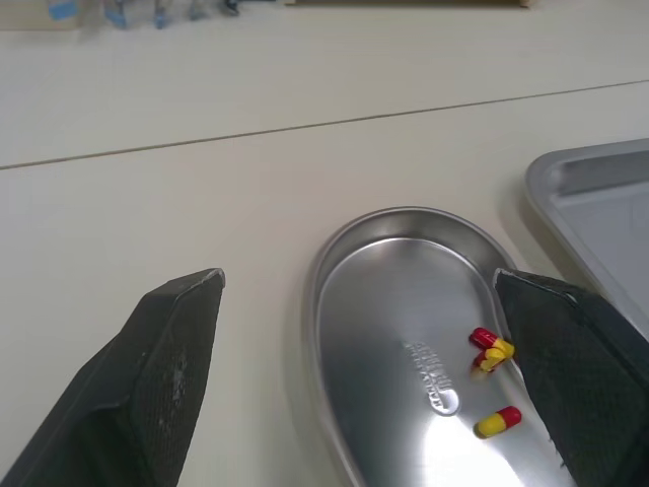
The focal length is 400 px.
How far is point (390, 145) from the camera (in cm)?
30.2
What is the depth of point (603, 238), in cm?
25.3
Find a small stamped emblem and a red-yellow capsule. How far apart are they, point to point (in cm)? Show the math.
Small stamped emblem: pixel (442, 396), depth ~ 18.6 cm
Red-yellow capsule: pixel (505, 418), depth ~ 17.4 cm
Offset across the image ~ 2.5 cm
Depth offset = 18.6 - 17.4 = 1.2 cm
Total distance = sqrt(offset across the image**2 + depth offset**2) = sqrt(2.5**2 + 1.2**2) = 2.8 cm
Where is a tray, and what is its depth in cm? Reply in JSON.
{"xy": [400, 291], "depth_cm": 21.8}
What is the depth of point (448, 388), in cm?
18.9
